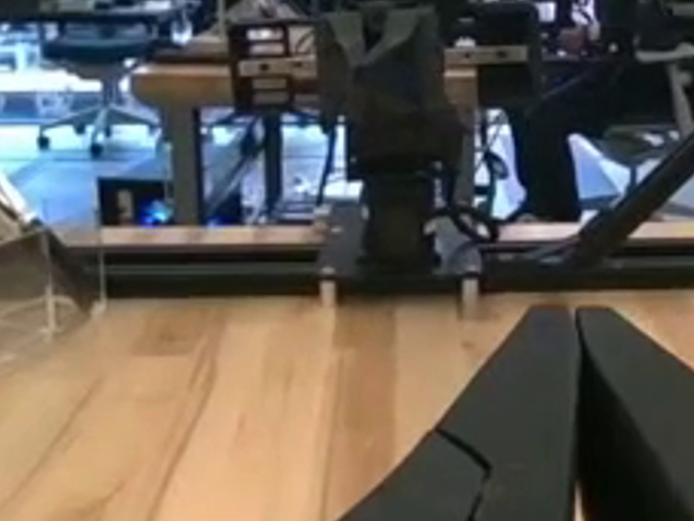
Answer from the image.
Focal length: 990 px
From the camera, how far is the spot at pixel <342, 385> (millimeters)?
617 millimetres
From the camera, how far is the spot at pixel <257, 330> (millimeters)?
709 millimetres
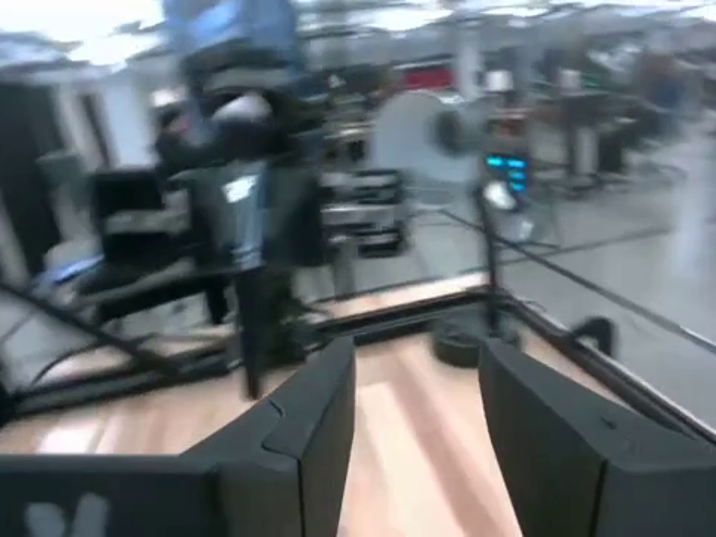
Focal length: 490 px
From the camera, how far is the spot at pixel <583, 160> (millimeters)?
4524 millimetres
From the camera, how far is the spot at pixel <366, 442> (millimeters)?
510 millimetres
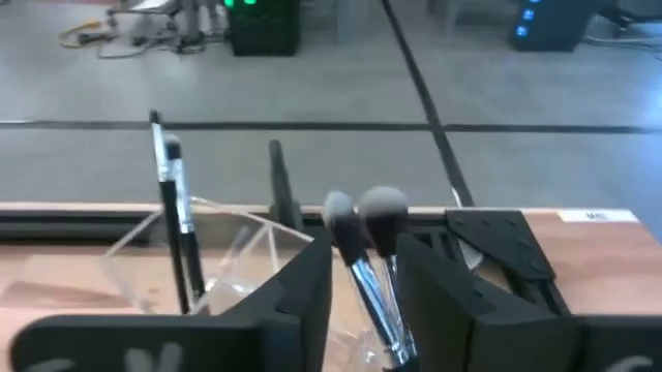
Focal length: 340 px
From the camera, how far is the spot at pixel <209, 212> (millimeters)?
263 millimetres
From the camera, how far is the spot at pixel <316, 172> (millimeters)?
1574 millimetres
